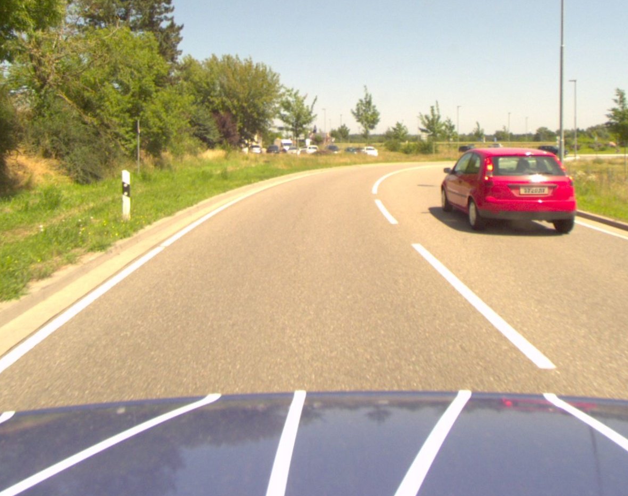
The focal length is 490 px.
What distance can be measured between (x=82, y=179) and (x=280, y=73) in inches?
1912

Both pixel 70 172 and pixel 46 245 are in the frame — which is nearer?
pixel 46 245

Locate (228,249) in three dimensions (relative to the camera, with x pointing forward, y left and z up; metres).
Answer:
(7.89, 1.38, 0.01)

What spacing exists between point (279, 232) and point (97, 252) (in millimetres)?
3481

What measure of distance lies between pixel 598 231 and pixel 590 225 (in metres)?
0.16

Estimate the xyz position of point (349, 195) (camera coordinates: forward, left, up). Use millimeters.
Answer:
(15745, -1097, 1714)

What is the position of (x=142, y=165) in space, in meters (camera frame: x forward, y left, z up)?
(22.62, 8.22, 3.90)

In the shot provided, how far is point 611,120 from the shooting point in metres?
31.5

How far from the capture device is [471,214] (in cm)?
845

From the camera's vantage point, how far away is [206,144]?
1529 inches

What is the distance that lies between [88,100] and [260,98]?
38.2m

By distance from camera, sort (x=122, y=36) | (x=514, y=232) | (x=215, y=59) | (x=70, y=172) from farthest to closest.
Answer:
1. (x=215, y=59)
2. (x=122, y=36)
3. (x=70, y=172)
4. (x=514, y=232)

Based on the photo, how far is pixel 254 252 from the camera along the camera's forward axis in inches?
301

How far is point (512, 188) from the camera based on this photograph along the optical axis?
23.8 ft

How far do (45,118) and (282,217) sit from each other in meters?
13.4

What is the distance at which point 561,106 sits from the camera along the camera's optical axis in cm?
1504

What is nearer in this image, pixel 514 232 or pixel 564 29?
pixel 514 232

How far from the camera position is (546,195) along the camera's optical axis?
22.7 feet

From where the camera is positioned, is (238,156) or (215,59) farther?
(215,59)

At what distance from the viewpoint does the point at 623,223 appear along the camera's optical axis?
10.4 metres

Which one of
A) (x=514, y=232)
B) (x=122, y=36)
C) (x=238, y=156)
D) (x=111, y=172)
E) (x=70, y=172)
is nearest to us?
(x=514, y=232)

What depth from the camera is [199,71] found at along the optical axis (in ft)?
186

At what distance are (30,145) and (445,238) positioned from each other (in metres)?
14.9
